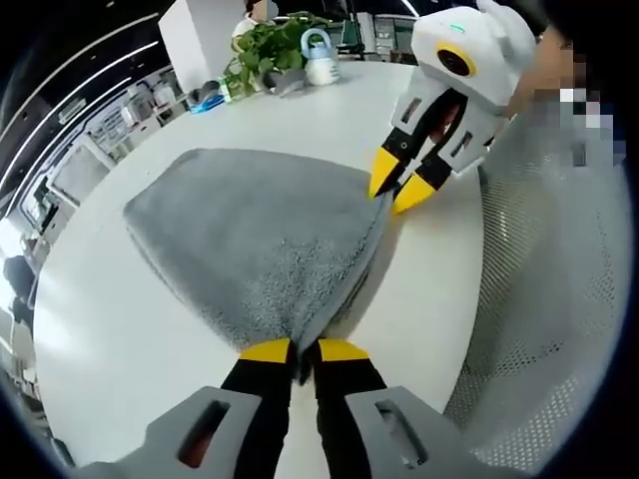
What margin of depth does the small bottle located at (319, 63) have over the point at (439, 136)?

0.327 m

What margin of depth does the point at (328, 84) have over the point at (439, 225)?

0.381 m

What margin of depth does the point at (195, 200) have over the grey towel located at (251, 236)?

0.045 m

Tell me how far it is between the small bottle located at (319, 63) and the grey towel located at (251, 236).

0.624 m

